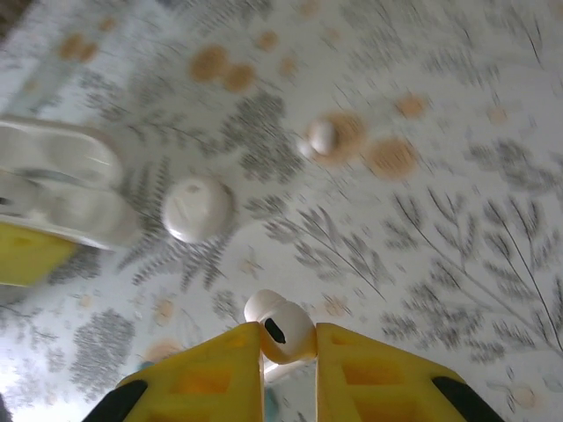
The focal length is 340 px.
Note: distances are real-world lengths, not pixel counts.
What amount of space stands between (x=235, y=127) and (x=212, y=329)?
15.1 centimetres

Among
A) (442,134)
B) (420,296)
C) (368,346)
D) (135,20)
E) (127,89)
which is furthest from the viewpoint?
(135,20)

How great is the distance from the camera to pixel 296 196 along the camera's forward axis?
9.11 inches

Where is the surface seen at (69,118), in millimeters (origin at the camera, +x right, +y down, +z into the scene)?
(-225, -97, 356)

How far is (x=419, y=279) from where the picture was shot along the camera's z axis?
0.188 m

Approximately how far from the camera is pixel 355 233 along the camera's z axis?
0.209 m

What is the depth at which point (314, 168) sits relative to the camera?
0.765 ft

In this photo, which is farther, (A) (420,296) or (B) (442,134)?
(B) (442,134)

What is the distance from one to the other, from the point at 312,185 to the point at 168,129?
5.78 inches

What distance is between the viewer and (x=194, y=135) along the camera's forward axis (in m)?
0.283

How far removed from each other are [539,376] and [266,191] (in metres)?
0.179

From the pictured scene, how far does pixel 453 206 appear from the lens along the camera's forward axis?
193 millimetres

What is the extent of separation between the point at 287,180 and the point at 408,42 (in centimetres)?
12.8

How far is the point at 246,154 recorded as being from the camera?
25.7cm

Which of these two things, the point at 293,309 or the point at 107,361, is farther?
the point at 107,361

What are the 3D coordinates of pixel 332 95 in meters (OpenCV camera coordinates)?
(0.035, -0.083, 0.246)

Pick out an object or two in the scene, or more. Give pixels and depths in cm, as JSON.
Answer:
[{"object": "earbud", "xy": [280, 333], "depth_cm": 8.3}]

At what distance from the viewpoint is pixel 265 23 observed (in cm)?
29.5
